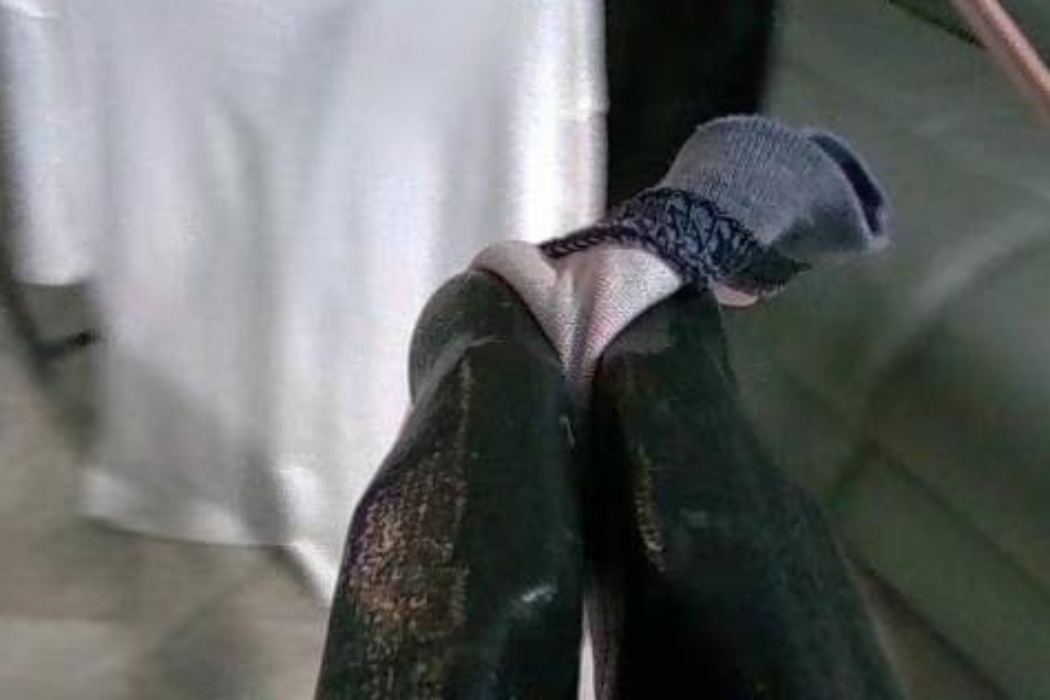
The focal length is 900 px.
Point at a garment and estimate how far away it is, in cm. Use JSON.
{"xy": [279, 104], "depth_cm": 63.7}
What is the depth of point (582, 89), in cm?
61.1
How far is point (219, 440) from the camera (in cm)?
85.8
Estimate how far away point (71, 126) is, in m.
0.696
